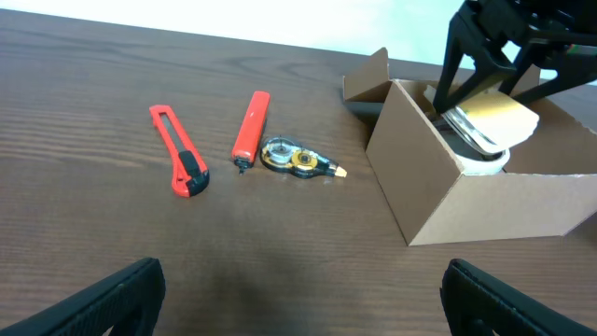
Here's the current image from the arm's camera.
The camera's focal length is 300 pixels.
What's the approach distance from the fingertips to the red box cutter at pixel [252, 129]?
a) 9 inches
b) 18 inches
a)
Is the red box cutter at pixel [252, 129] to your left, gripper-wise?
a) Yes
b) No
a)
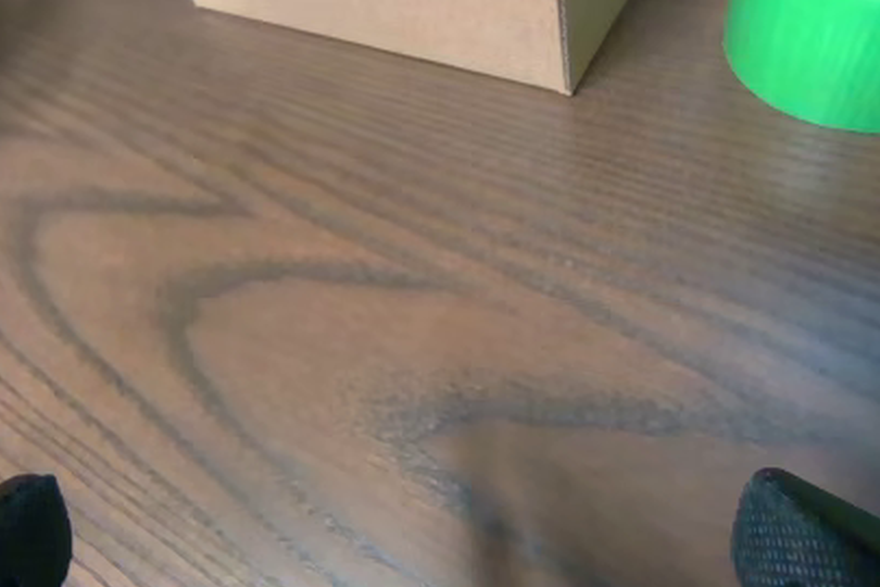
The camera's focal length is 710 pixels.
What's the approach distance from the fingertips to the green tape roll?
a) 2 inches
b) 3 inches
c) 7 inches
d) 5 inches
d)
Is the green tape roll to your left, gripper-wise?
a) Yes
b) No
b)
